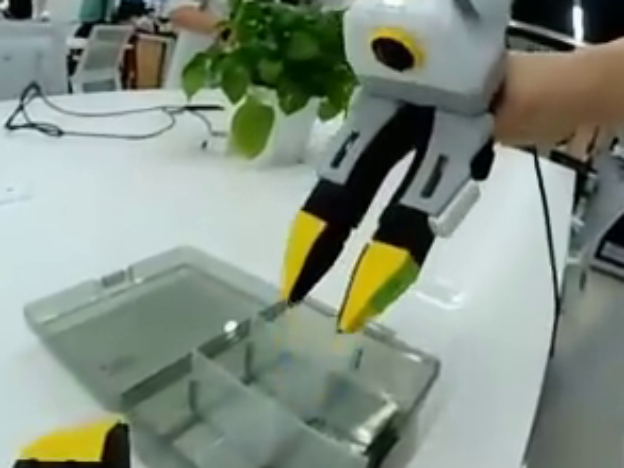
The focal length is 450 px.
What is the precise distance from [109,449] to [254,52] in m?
0.683

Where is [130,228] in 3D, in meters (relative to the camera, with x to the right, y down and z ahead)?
(-0.196, -0.005, 0.457)

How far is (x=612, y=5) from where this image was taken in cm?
390.6

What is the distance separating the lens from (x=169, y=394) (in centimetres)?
23.3

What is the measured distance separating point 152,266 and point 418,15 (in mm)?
273

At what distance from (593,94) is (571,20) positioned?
19.530ft

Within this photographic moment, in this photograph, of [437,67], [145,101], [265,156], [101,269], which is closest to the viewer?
[437,67]

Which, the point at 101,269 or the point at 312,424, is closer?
the point at 312,424

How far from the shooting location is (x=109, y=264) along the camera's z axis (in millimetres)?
388

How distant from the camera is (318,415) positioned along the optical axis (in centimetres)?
27.3

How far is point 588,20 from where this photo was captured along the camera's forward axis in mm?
4394

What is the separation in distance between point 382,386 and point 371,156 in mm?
157

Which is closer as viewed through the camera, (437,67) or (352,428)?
(437,67)

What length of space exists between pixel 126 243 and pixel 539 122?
384 mm

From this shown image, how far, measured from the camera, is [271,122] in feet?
2.292

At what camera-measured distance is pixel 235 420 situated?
23.5 cm

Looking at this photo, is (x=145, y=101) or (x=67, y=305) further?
(x=145, y=101)

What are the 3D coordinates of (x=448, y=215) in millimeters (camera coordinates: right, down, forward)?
(65, -9, 208)

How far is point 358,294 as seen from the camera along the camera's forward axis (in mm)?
209

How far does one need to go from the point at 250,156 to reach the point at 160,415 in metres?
0.542

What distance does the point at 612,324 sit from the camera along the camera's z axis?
0.314 m

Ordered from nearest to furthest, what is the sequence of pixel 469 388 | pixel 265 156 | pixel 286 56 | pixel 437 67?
pixel 437 67 → pixel 469 388 → pixel 286 56 → pixel 265 156

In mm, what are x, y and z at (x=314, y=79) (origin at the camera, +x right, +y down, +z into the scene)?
(-1, -246, 688)
